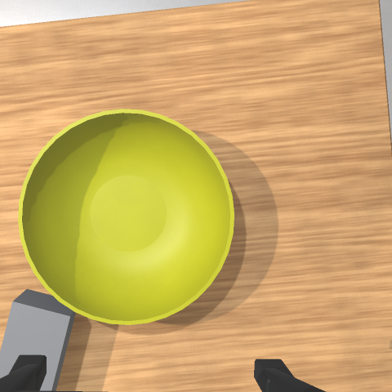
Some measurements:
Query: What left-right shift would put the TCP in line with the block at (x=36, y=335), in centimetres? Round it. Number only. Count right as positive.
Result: -8
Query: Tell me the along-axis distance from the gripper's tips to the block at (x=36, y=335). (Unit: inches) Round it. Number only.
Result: 8
